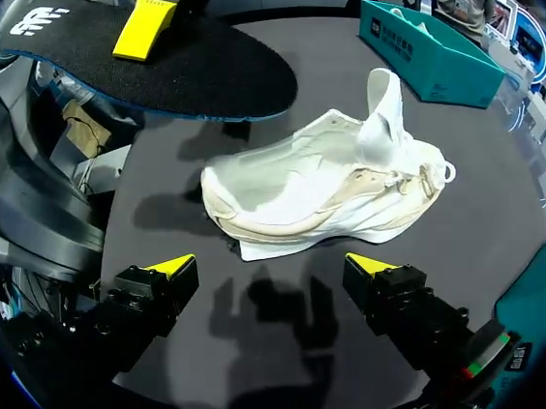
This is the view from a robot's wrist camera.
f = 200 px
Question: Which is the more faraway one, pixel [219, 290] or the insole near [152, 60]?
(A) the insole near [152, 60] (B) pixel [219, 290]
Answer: (B) pixel [219, 290]

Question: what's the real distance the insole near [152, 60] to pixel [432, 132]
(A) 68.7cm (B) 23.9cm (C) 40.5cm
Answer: (C) 40.5cm

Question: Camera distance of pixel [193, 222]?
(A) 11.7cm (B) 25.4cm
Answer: (B) 25.4cm

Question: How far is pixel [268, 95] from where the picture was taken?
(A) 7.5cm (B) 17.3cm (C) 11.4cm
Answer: (C) 11.4cm

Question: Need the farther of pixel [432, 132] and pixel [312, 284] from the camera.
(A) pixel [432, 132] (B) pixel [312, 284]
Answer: (A) pixel [432, 132]

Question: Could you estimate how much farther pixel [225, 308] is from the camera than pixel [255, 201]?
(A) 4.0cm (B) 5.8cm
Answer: (A) 4.0cm

